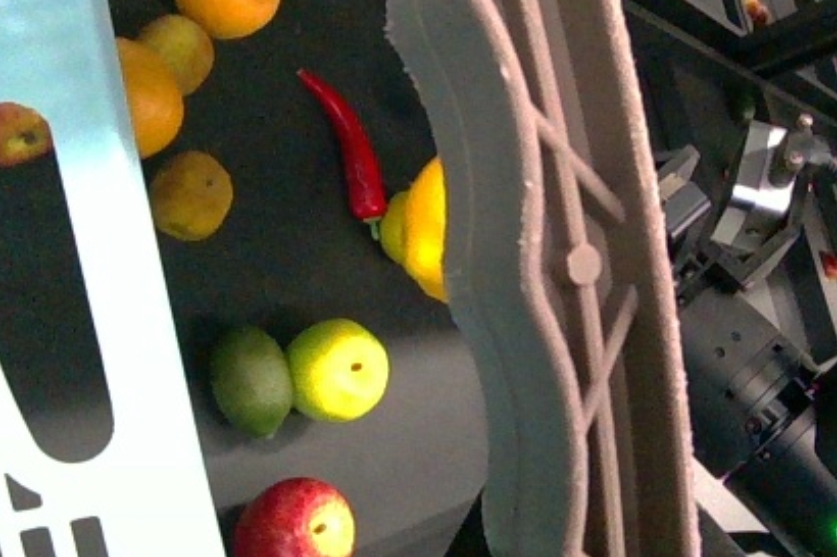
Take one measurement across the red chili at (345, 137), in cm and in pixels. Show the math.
Physical size ~ 13.1 cm
Edge pixels: (323, 80), (377, 219)
Size in pixels = sqrt((377 - 323)**2 + (219 - 80)**2) = 149 px
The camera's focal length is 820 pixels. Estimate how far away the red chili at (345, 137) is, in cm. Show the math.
Depth = focal length * physical size / size in pixels = 820 * 13.1 / 149 = 72.1 cm
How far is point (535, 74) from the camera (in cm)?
6.8
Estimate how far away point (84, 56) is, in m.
0.23
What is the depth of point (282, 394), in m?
0.56
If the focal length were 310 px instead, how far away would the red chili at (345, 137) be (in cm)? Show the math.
Depth = focal length * physical size / size in pixels = 310 * 13.1 / 149 = 27.3 cm
